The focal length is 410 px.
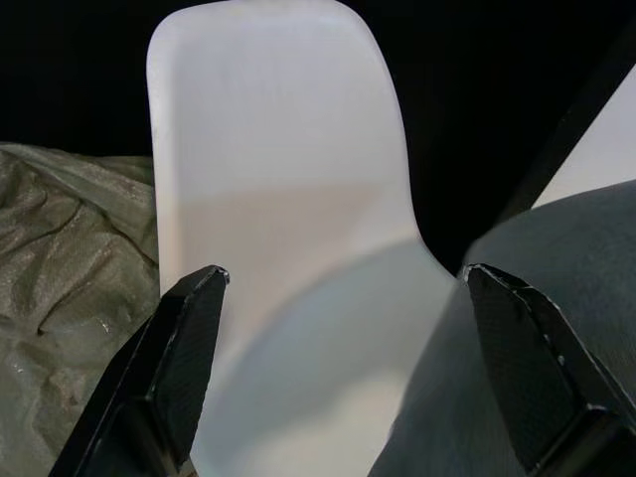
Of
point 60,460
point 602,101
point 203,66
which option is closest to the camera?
point 60,460

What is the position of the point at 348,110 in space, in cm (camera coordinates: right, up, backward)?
(2.7, 13.4, -43.6)

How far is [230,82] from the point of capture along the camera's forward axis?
1.148 feet

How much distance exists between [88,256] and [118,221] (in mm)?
42

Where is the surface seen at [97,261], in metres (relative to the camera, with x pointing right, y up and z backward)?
(-0.210, -0.024, -0.379)

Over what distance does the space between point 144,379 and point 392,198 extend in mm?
463

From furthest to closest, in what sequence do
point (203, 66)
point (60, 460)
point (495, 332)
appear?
point (203, 66) > point (495, 332) > point (60, 460)

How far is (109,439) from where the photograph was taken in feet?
0.208

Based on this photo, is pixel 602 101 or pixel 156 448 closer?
pixel 156 448

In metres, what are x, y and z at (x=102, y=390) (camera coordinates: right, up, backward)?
(-0.038, -0.026, -0.069)

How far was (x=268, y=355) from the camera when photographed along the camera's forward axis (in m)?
0.403

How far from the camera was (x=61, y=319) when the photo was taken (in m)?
0.363

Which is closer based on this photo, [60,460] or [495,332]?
[60,460]

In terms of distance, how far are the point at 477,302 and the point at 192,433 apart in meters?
0.076

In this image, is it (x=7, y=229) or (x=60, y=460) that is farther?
(x=7, y=229)

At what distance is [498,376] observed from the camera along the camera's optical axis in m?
0.094

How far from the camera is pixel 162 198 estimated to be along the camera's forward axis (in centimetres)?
31.0

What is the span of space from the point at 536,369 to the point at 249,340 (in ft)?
1.085

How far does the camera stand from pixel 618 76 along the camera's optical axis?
0.389m

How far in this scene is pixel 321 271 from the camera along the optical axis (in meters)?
0.460

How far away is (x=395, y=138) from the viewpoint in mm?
485

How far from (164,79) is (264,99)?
95 millimetres
